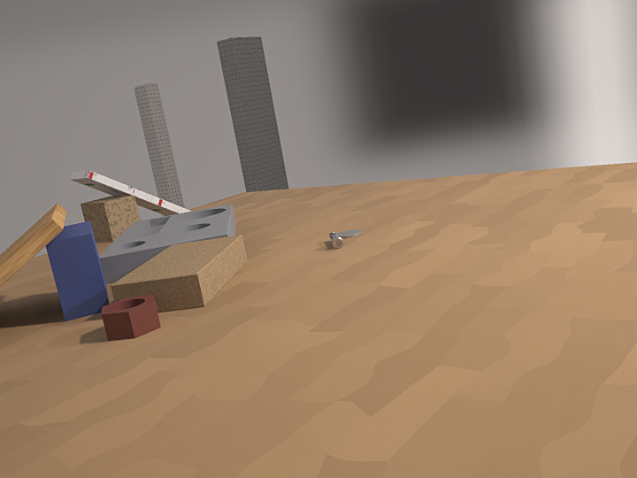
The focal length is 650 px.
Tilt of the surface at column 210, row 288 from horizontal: 90°
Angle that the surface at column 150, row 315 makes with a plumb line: 0°
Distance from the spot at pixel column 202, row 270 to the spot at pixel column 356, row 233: 17.5 cm
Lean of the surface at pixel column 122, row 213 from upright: 0°
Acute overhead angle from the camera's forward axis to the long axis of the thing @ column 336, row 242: 4°
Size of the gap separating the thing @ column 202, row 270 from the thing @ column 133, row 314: 1.4 cm
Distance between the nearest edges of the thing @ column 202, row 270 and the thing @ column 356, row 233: 8.3 cm
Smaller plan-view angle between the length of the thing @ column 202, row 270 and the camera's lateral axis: 82°
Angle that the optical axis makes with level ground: 12°
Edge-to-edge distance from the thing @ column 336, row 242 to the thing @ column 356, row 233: 0.5 cm
